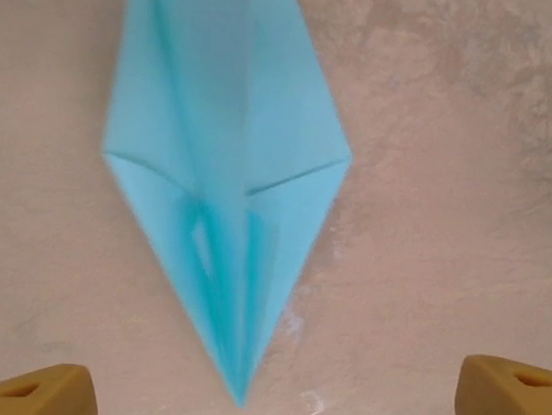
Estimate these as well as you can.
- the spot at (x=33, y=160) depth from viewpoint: 230 millimetres.
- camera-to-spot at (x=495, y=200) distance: 299 millimetres.
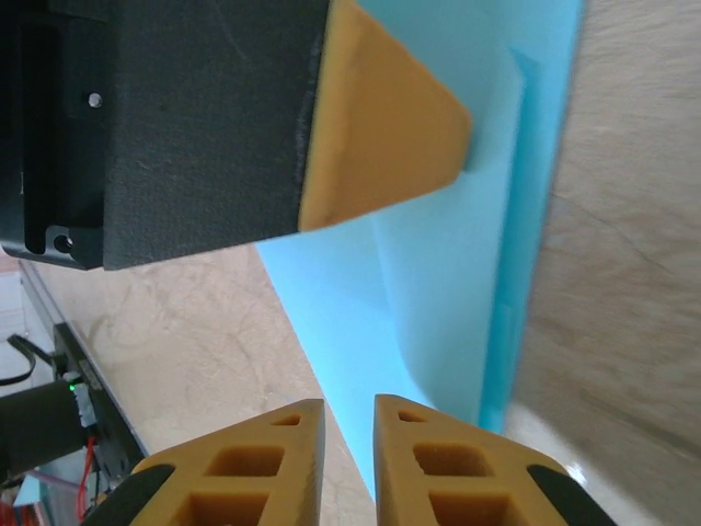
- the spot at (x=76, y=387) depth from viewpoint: 361 millimetres.
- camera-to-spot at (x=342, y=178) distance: 69 millimetres.
